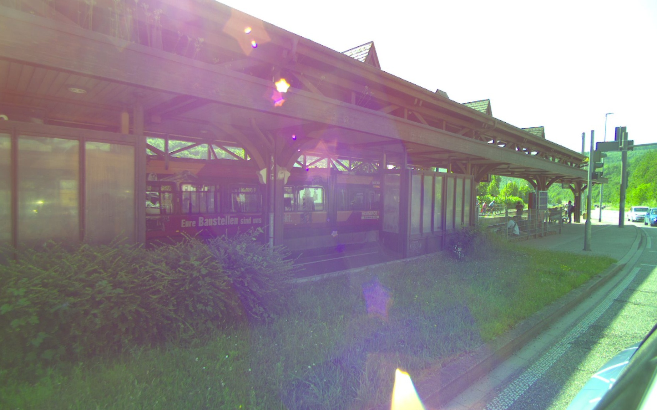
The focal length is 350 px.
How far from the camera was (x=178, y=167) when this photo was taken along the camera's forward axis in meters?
13.7

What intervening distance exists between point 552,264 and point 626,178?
2155cm

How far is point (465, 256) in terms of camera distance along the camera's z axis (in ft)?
28.2

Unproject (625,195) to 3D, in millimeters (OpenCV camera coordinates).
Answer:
(19512, -579, 23800)

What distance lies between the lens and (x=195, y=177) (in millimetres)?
14206

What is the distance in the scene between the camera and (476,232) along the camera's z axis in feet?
29.8

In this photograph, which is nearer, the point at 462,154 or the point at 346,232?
the point at 462,154

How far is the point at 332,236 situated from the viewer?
16.2m

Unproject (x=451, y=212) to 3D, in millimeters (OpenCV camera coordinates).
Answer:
(4152, 229, 12104)

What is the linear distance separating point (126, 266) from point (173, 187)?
4.13m

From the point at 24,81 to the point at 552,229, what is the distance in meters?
19.3

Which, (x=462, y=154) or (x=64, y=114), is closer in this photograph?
(x=64, y=114)

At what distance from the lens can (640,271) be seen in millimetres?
8024

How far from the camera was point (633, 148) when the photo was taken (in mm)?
23676

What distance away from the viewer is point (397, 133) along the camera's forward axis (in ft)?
24.4

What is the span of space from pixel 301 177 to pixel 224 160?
13.7 ft

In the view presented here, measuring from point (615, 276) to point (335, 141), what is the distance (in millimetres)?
6708

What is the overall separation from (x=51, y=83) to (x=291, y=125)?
373cm

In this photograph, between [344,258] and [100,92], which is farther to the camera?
[344,258]

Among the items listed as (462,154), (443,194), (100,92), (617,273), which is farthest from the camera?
(462,154)

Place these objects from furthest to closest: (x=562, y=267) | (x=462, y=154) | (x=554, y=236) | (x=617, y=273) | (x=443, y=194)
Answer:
1. (x=554, y=236)
2. (x=462, y=154)
3. (x=443, y=194)
4. (x=617, y=273)
5. (x=562, y=267)

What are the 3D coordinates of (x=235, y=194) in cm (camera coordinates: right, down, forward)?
(-476, -50, 1798)

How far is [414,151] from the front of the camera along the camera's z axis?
10.7 metres
